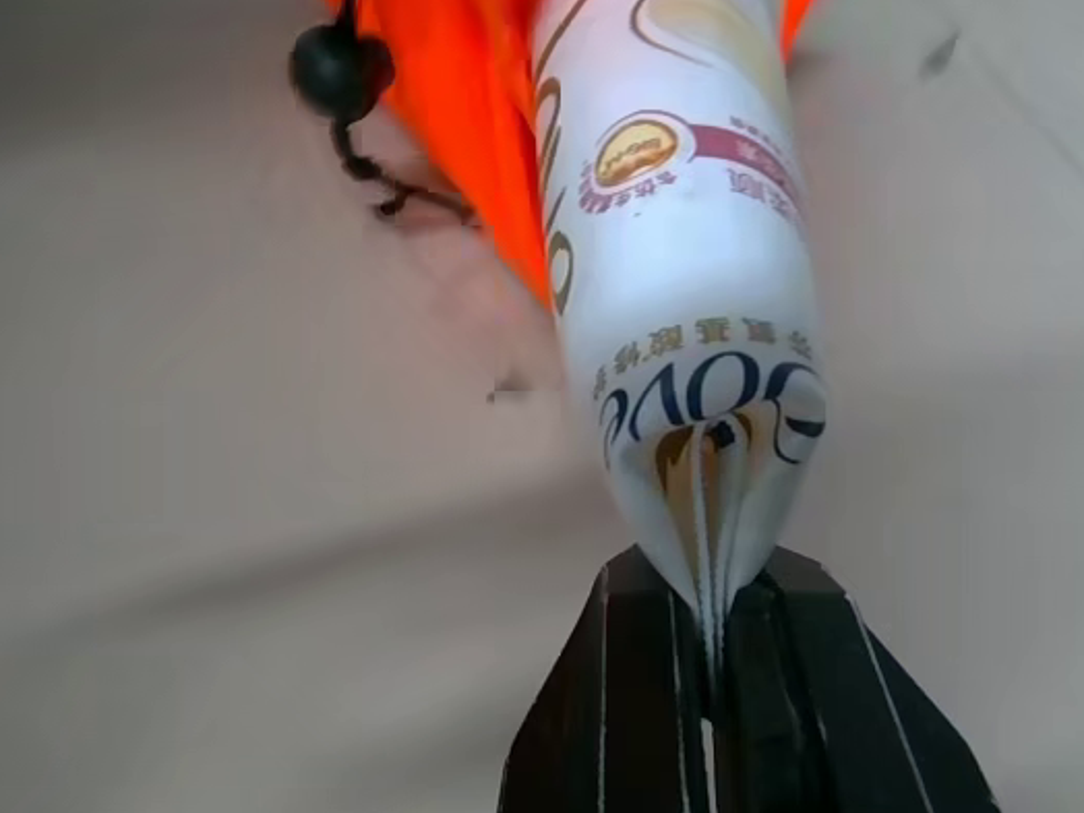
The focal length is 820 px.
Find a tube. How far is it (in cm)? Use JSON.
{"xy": [679, 241], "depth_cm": 8.7}
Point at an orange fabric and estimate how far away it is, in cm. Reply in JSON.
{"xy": [474, 121], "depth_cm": 15.3}
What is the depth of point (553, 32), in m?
0.124
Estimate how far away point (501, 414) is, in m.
0.181
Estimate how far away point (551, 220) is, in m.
0.109
